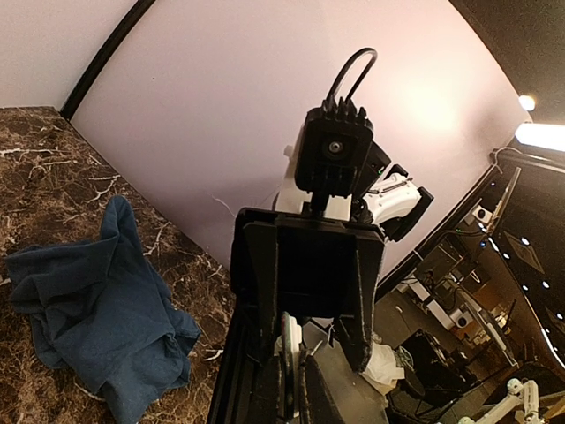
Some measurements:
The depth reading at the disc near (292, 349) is 0.096 m.
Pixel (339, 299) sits 0.198 m from the camera.
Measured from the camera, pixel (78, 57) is 0.587 m away.
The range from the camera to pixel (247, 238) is 0.171 m.
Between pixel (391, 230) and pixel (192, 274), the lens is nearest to pixel (391, 230).
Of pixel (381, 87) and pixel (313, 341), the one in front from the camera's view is pixel (381, 87).
